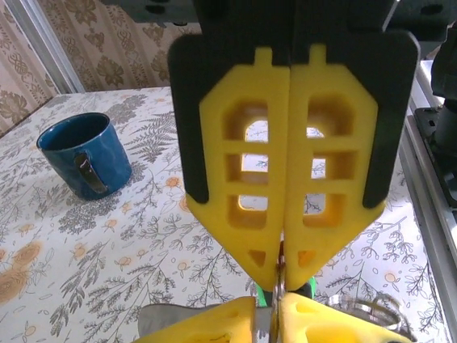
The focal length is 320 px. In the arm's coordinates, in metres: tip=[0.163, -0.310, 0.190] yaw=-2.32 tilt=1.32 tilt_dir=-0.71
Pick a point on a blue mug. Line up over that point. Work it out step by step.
Blue mug: at (81, 146)
Spot straight below the gripper: (267, 309)
Gap right in the image: about -0.223 m
Gap up in the image: about 0.261 m
Image right, in the arm's axes = (cos(yaw), sin(yaw)) = (cos(-2.32), sin(-2.32)) = (-0.681, -0.732)
Image up, in the arm's axes = (-sin(yaw), cos(yaw)) = (0.732, -0.681)
Move = gap right * image right + gap up * image up = -0.223 * (-0.681, -0.732) + 0.261 * (0.732, -0.681) = (0.343, -0.015) m
Target = tip + move = (0.163, -0.310) + (0.343, -0.015) = (0.506, -0.325) m
Distance to move = sqrt(0.343^2 + (-0.015)^2) = 0.343 m
Lined up before moving (within 0.02 m)? 0.343 >= 0.02, so no
